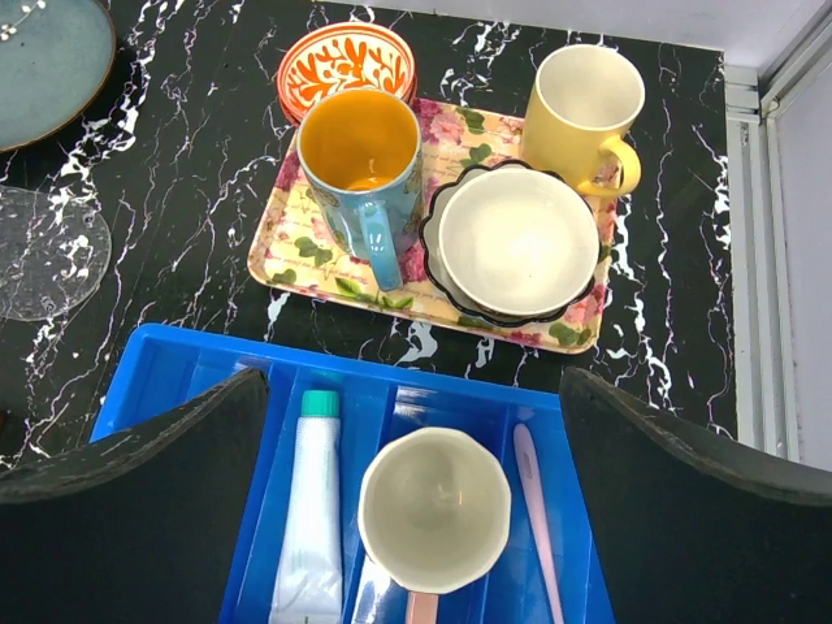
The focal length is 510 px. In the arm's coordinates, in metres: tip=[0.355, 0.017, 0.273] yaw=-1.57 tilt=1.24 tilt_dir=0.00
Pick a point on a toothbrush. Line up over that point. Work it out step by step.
Toothbrush: at (524, 447)
Going straight down, the gripper lands at: (420, 450)
Gap right in the picture ≈ 0.077 m
Gap up in the picture ≈ 0.011 m
Picture right, in the arm's axes = (cos(yaw), sin(yaw)) = (cos(-1.57), sin(-1.57)) = (0.001, -1.000)
Picture up, in the arm's axes = (-sin(yaw), cos(yaw)) = (1.000, 0.001)
Move = gap right * picture right + gap up * picture up = 0.077 * (0.001, -1.000) + 0.011 * (1.000, 0.001) = (0.011, -0.077) m
Goal = tip + move = (0.355, 0.017) + (0.011, -0.077) = (0.366, -0.060) m
Length of the move = sqrt(0.011^2 + (-0.077)^2) = 0.078 m
Lined up before the move (within 0.02 m)? 0.078 >= 0.02, so no
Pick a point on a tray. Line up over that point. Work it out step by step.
Tray: at (169, 364)
Going straight down, the gripper lands at: (420, 450)
Gap right in the picture ≈ -0.181 m
Gap up in the picture ≈ 0.067 m
Picture right, in the arm's axes = (cos(yaw), sin(yaw)) = (cos(-1.57), sin(-1.57)) = (0.001, -1.000)
Picture up, in the arm's axes = (-sin(yaw), cos(yaw)) = (1.000, 0.001)
Move = gap right * picture right + gap up * picture up = -0.181 * (0.001, -1.000) + 0.067 * (1.000, 0.001) = (0.067, 0.181) m
Goal = tip + move = (0.355, 0.017) + (0.067, 0.181) = (0.422, 0.198) m
Length of the move = sqrt(0.067^2 + 0.181^2) = 0.193 m
Lined up before the move (within 0.02 m)? 0.193 >= 0.02, so no
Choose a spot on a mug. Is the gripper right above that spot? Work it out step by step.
Mug: at (588, 94)
Going straight down, the gripper lands at: (420, 450)
Gap right in the picture ≈ 0.135 m
Gap up in the picture ≈ 0.272 m
Picture right, in the arm's axes = (cos(yaw), sin(yaw)) = (cos(-1.57), sin(-1.57)) = (0.001, -1.000)
Picture up, in the arm's axes = (-sin(yaw), cos(yaw)) = (1.000, 0.001)
Move = gap right * picture right + gap up * picture up = 0.135 * (0.001, -1.000) + 0.272 * (1.000, 0.001) = (0.272, -0.135) m
Goal = tip + move = (0.355, 0.017) + (0.272, -0.135) = (0.627, -0.118) m
Length of the move = sqrt(0.272^2 + (-0.135)^2) = 0.304 m
Lined up (within 0.02 m)? 0.304 >= 0.02, so no
